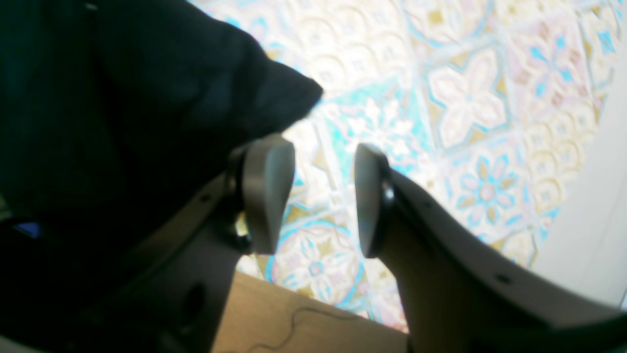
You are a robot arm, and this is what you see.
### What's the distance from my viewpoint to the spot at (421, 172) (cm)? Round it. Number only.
25

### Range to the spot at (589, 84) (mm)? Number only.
263

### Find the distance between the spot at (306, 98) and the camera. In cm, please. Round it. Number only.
21

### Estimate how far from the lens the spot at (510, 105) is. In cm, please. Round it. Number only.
25

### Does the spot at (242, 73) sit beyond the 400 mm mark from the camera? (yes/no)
No

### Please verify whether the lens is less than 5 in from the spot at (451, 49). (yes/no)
No

